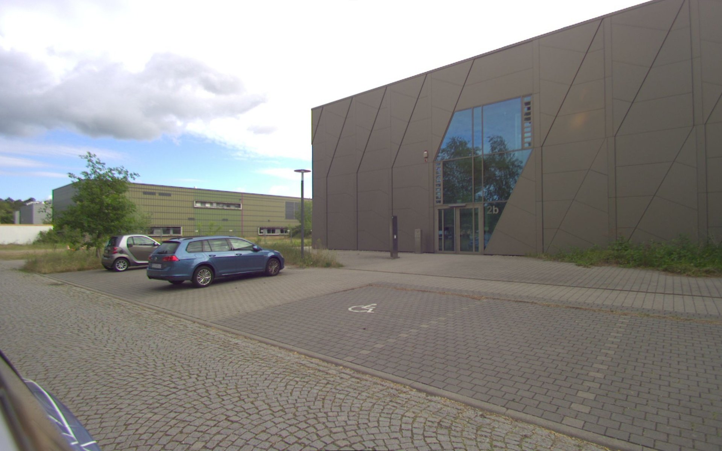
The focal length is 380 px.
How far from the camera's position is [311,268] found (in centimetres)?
1520

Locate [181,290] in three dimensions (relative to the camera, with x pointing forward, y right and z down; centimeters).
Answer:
(1059, -492, 181)

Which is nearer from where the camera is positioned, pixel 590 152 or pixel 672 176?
pixel 672 176

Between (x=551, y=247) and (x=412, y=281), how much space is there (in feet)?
29.9

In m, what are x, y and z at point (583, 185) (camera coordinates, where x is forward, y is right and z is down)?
(15.90, 9.67, -1.61)

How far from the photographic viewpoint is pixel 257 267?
12.5 meters

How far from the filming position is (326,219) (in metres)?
25.8

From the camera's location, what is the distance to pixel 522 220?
1746 centimetres

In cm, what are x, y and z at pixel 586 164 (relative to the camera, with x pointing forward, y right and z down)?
(1585, 978, -247)

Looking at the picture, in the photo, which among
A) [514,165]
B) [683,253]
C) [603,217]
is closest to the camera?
[683,253]

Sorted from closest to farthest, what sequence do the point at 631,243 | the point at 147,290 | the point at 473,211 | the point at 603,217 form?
the point at 147,290, the point at 631,243, the point at 603,217, the point at 473,211

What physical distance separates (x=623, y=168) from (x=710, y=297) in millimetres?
8831

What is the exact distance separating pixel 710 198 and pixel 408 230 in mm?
12659

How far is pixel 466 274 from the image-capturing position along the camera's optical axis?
12.0 metres

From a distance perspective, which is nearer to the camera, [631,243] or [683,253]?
[683,253]

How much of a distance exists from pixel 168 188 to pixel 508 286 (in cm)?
7405

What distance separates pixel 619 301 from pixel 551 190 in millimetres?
10153

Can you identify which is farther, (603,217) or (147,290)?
(603,217)

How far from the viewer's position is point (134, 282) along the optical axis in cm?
1277

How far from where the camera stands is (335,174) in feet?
82.8

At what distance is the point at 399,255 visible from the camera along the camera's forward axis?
19693mm

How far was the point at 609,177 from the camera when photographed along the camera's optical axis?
50.2ft

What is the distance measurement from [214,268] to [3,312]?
4737 millimetres
